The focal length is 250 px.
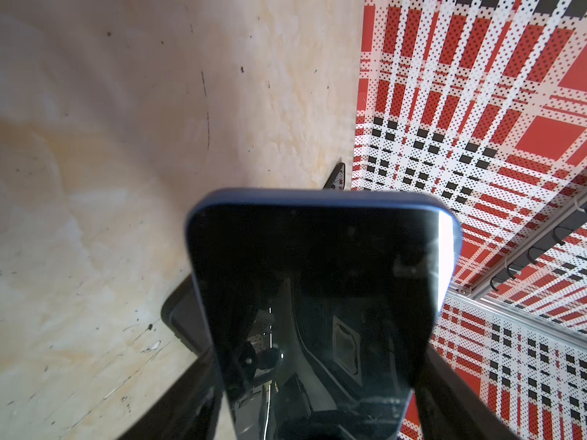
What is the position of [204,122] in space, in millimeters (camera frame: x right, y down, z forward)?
(-60, -63, 175)

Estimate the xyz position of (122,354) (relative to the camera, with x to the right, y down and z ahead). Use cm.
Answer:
(-11.5, 8.5, 18.1)

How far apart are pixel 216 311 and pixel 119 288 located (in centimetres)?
12.2

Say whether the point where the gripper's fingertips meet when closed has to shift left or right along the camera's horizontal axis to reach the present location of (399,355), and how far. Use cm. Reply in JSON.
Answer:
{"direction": "right", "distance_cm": 2.6}

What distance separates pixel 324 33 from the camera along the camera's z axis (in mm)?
277

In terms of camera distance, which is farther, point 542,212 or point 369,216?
point 542,212

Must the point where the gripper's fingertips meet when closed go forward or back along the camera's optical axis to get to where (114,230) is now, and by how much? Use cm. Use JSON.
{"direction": "forward", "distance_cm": 5.3}

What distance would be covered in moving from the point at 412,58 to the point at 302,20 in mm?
302

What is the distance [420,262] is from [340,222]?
25mm

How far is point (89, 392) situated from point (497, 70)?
60.2 centimetres

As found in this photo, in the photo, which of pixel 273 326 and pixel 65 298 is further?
pixel 65 298

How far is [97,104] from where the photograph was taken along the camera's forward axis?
12.2 cm

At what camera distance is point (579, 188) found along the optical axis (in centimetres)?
40.8

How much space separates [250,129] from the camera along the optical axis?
0.219 meters

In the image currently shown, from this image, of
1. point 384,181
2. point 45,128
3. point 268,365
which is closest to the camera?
point 268,365

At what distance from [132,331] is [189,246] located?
0.519ft

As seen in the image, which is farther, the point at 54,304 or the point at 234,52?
the point at 234,52

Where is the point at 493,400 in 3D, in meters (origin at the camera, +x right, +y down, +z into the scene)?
(0.572, 0.484, 0.654)

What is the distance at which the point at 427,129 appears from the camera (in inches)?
19.83

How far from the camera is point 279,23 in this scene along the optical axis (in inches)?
8.16

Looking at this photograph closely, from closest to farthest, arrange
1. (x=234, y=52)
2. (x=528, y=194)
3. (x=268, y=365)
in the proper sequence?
(x=268, y=365) → (x=234, y=52) → (x=528, y=194)

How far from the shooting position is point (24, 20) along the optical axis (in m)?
0.096

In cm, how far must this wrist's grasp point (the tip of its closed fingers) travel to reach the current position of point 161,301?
14.8

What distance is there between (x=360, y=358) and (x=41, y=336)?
0.155 m

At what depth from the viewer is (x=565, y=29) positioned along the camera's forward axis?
11.75 inches

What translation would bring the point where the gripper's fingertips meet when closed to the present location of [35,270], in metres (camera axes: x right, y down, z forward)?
(-0.124, -0.029, 0.029)

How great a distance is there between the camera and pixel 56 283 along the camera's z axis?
133 mm
